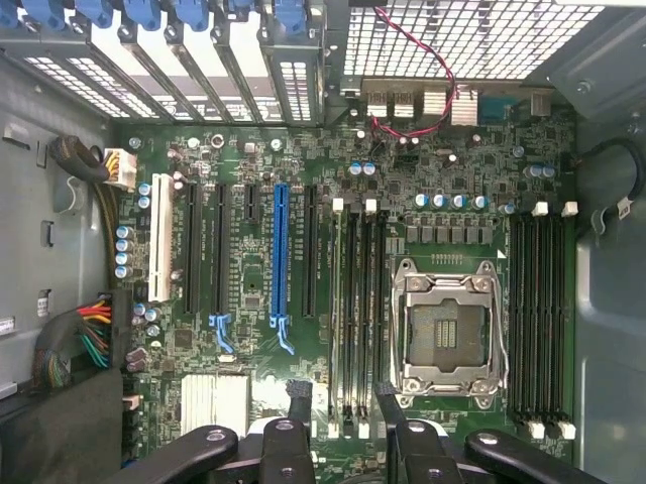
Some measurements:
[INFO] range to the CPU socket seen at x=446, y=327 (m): 0.28
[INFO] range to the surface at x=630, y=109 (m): 0.21
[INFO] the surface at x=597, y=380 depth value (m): 0.26
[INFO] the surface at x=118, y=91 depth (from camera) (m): 0.23
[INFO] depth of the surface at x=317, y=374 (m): 0.28
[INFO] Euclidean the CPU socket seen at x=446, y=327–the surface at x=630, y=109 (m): 0.17
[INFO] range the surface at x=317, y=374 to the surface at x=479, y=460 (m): 0.19
